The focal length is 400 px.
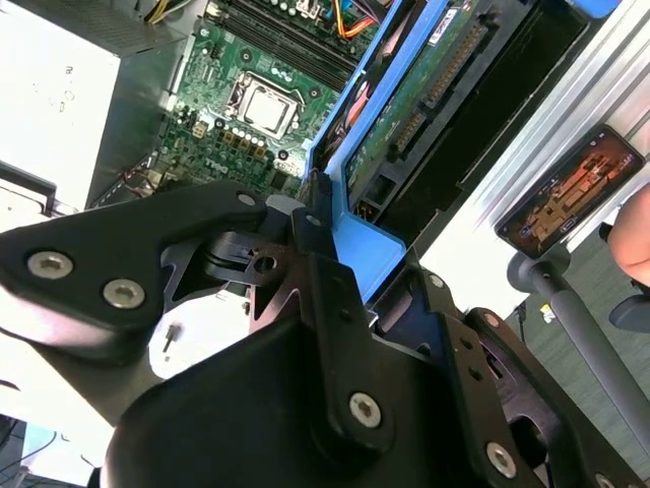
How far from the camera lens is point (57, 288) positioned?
0.204 feet

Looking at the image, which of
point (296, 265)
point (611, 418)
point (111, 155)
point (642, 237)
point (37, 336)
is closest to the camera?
point (37, 336)

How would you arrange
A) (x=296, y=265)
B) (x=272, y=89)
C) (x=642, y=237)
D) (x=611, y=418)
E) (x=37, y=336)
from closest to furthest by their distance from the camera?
1. (x=37, y=336)
2. (x=296, y=265)
3. (x=272, y=89)
4. (x=642, y=237)
5. (x=611, y=418)

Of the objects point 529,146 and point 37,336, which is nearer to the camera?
point 37,336

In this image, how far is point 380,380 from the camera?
7.2 centimetres

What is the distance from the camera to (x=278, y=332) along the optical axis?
0.078 metres

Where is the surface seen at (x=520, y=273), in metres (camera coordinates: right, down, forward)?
(0.263, 0.043, 0.534)

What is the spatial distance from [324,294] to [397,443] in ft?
0.102

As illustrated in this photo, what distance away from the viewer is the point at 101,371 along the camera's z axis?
0.065m

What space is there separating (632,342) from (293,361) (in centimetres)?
218.1

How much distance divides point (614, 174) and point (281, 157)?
38.0cm

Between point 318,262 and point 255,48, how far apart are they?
356 millimetres

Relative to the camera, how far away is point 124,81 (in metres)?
0.288

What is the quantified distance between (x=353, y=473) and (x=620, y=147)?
0.517 m

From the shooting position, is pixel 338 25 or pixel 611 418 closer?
pixel 338 25

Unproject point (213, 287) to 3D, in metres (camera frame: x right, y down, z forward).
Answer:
(-0.031, 0.013, 0.112)

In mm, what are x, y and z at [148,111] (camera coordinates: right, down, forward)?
(-165, -123, 377)

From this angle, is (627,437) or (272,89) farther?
(627,437)

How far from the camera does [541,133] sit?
44.4 cm

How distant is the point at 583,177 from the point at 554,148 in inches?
1.93

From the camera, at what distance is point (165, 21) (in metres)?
0.382

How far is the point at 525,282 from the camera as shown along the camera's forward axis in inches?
21.15

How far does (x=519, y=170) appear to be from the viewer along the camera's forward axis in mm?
467
